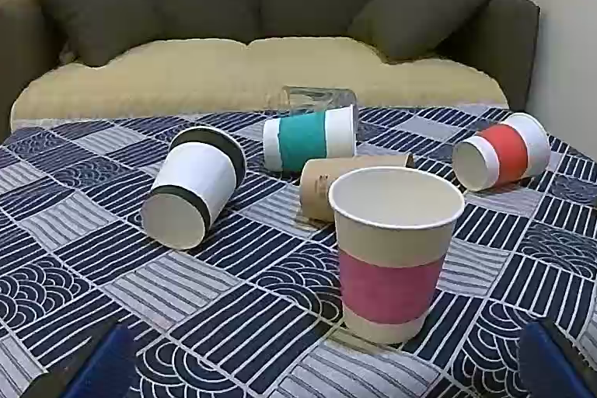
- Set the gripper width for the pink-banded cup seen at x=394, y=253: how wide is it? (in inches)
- approximately 2.4 in
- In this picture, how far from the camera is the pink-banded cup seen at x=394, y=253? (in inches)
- approximately 9.6 in
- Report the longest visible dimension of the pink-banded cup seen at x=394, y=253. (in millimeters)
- approximately 107 mm
